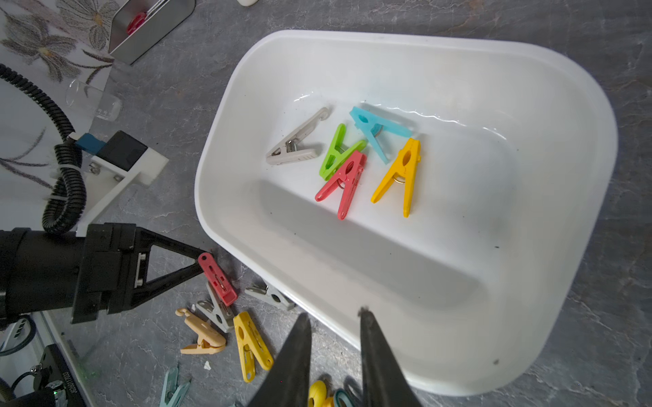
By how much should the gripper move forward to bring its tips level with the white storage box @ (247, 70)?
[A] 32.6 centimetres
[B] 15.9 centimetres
[B]
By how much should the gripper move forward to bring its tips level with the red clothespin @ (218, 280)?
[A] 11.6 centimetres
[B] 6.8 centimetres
[A]
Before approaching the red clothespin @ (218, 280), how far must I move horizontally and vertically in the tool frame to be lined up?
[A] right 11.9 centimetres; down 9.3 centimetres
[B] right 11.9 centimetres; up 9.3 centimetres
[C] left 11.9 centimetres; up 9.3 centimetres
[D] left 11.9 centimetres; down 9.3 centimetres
[D]
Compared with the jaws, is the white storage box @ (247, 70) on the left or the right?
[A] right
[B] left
[B]
